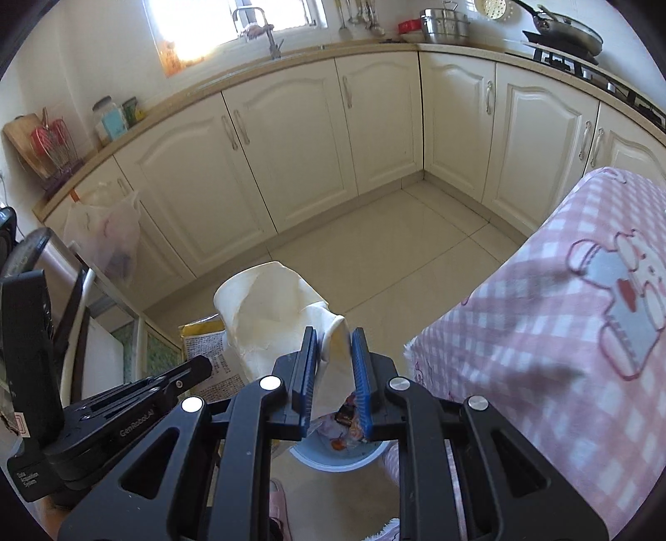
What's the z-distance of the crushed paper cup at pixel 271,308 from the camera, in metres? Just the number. 0.154
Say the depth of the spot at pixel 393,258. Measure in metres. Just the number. 1.044
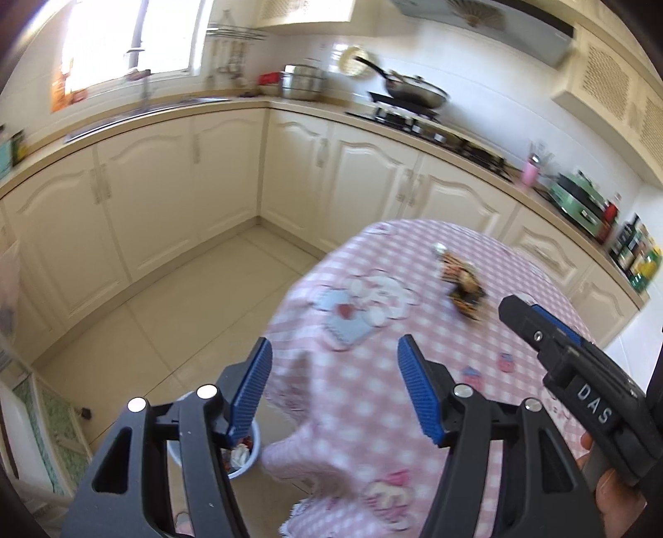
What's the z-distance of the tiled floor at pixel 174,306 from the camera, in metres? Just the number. 1.006
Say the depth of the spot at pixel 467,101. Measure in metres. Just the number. 1.008
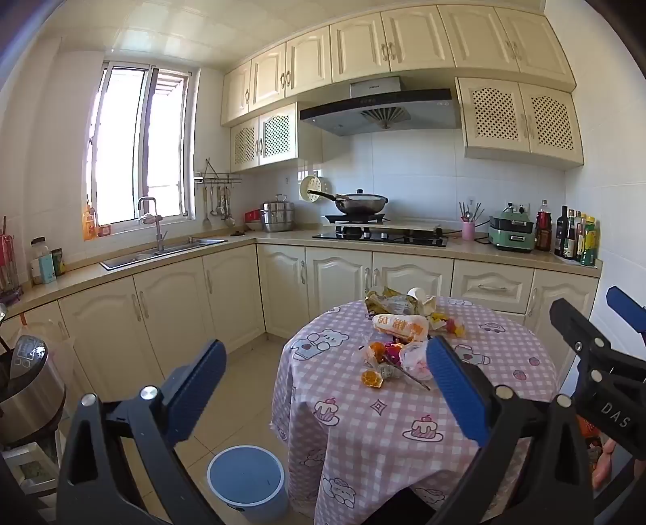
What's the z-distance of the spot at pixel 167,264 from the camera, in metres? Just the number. 1.093
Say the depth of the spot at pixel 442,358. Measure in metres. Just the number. 0.102
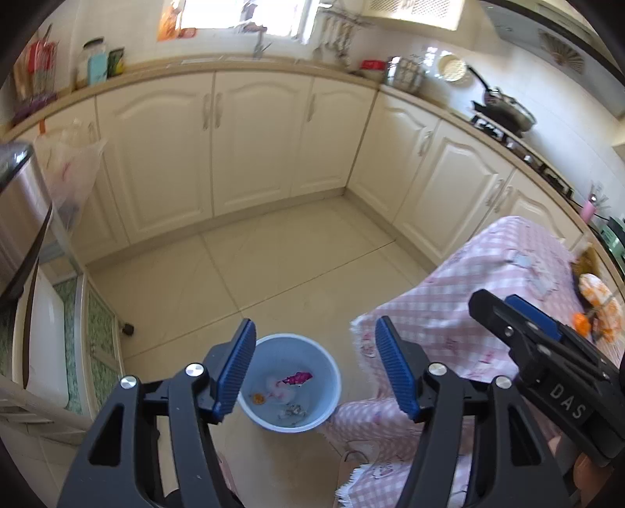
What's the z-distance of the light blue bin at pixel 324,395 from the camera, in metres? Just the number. 0.573
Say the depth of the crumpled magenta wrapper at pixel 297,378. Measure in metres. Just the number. 0.680
